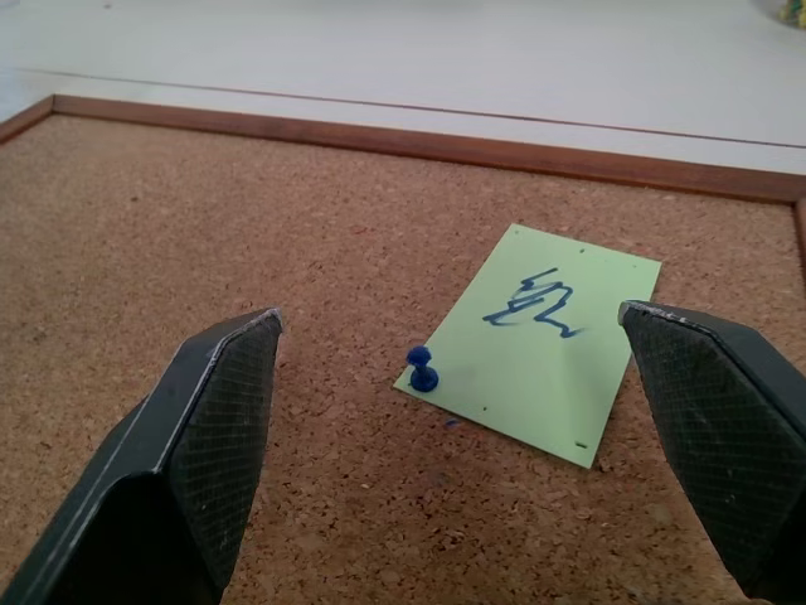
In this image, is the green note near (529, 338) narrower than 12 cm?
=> yes
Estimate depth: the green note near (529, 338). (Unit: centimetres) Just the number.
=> 14.0
